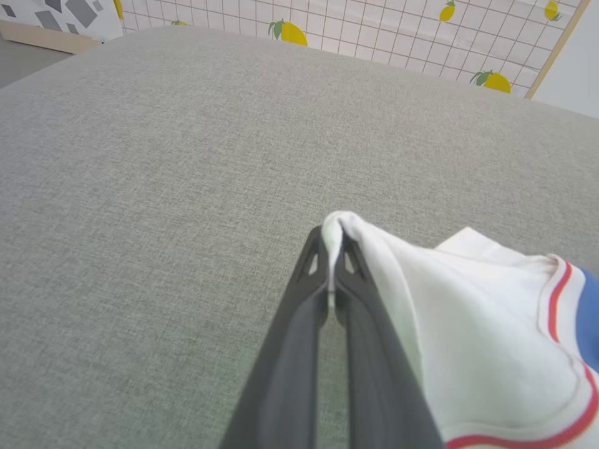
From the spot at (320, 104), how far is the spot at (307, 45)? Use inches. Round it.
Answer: 28 in
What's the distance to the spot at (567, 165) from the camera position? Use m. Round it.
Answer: 0.25 m
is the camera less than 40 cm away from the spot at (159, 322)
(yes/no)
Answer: yes
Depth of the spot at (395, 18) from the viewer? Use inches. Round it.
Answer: 29 in
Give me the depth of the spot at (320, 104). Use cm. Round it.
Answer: 27 cm
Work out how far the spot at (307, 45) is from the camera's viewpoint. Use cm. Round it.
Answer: 85 cm
